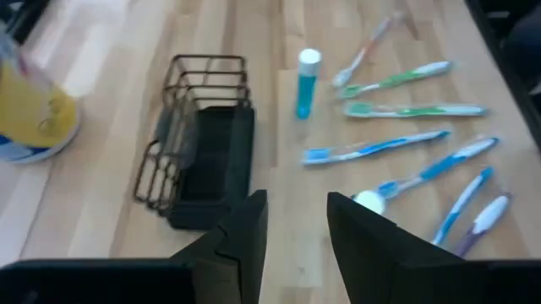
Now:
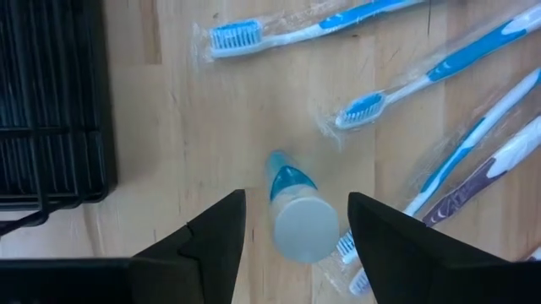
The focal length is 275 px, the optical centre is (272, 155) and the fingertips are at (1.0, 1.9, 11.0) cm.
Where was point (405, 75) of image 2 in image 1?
[407, 176]
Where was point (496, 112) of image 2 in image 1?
[465, 194]
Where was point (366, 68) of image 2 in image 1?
[384, 172]
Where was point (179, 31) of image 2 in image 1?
[287, 154]
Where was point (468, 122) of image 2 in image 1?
[452, 201]
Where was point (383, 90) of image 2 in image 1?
[396, 183]
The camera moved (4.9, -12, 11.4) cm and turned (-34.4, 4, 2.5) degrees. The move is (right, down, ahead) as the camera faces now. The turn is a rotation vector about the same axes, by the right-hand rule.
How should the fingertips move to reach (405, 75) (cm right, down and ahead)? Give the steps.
In image 1: (407, 176)
Lens distortion: small
Without the rotation = (407, 176) rotated by (34.4, -4, -2.5) degrees = (399, -8)
Disparity in y = -8 - 75 = -83 px
Pixels from centre = -8 - 155 = -163 px
Depth = (focal length * move down - pixels from centre * move ahead) / disparity = (275 * (-12) - (-163) * 11.4) / (-83) = (-3300 - (-1858.2)) / (-83) = -1441.8 / (-83) = 17.4 cm
Right of the camera = (x - centre x) * depth / focal length = (405 - 272) * 17.4 / 275 = 8.4 cm
Down from the camera = (y - centre y) * depth / focal length = (75 - 155) * 17.4 / 275 = -5.1 cm
From the fingertips = (right, down, depth) - fingertips = (8.4, -5.1, 17.4) - (1.0, 1.9, 11.0) = (7.4, -7.0, 6.4) cm
Between the fingers? no
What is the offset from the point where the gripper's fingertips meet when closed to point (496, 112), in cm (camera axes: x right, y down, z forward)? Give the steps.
In image 1: (465, 194)
Lens distortion: small
Without the rotation = (465, 194) rotated by (34.4, -4, -2.5) degrees = (455, 12)
Disparity in y = 12 - 112 = -100 px
Pixels from centre = 12 - 155 = -143 px
Depth = (focal length * move down - pixels from centre * move ahead) / disparity = (275 * (-12) - (-143) * 11.4) / (-100) = (-3300 - (-1630.2)) / (-100) = -1669.8 / (-100) = 16.7 cm
Right of the camera ≈ 13.8 cm
Down from the camera ≈ -2.6 cm
From the fingertips = (right, down, depth) - fingertips = (13.8, -2.6, 16.7) - (1.0, 1.9, 11.0) = (12.8, -4.5, 5.7) cm
Between the fingers? no
